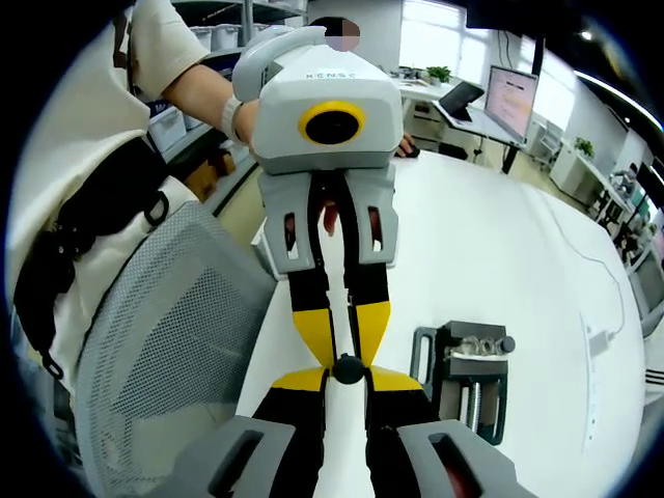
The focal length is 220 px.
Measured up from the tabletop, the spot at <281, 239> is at 6.3 inches.
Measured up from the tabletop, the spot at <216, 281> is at 1.9 inches.
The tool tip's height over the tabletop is 4.3 inches.
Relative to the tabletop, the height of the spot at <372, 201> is 6.6 inches.
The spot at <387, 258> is 5.9 inches above the tabletop.
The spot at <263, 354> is 0.0 inches above the tabletop.
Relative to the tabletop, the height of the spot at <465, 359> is 1.7 inches.
